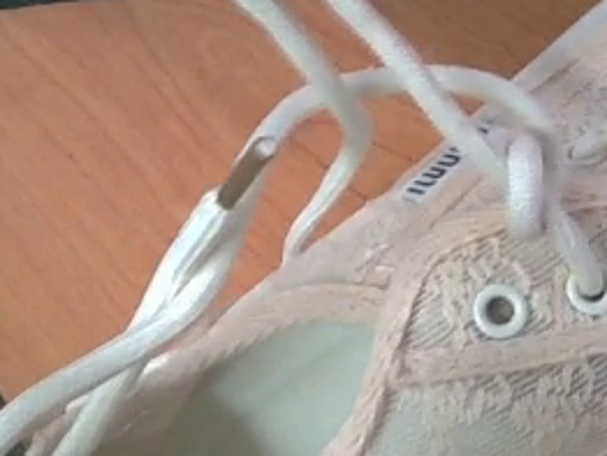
In the depth comparison of pixel <253, 422> and pixel <242, 19>, the closer one is pixel <253, 422>.
From the viewpoint, pixel <188, 186> is farther than pixel <193, 265> by approximately 137 mm.
Pixel <357, 290> and pixel <100, 153> differ in depth, and the closer of them is pixel <357, 290>.
Relative to the camera, pixel <56, 172> sits at a depth of 322 mm.
A string stretched from pixel <253, 422> to pixel <188, 186> would measure 127 mm.
